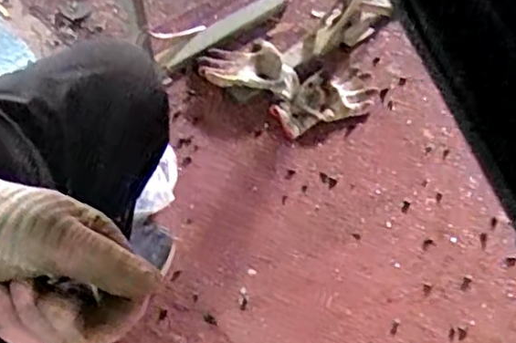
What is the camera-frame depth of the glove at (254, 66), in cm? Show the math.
Edge pixels: (197, 62), (299, 80)
Actual span across the line of sight ≈ 19.5 cm
Span in the image = √((299 - 197)² + (80 - 62)²) = 104 px
Focal length ≈ 660 px
Distance = focal length × actual span / span in the image = 660 × 19.5 / 104 = 123.8 cm
